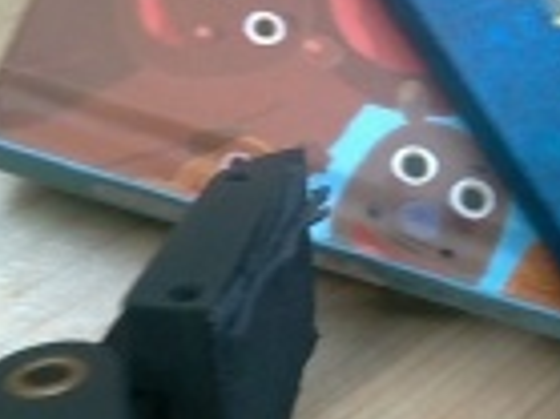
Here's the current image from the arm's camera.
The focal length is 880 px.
Estimate how far from the lens the point at [102, 412] is. 68 mm
Estimate how far from the lens the point at [400, 98] is. 128 mm
Estimate how far from the lens the point at [122, 380] is. 71 mm
Estimate how far from the lens the point at [199, 102] is. 125 mm
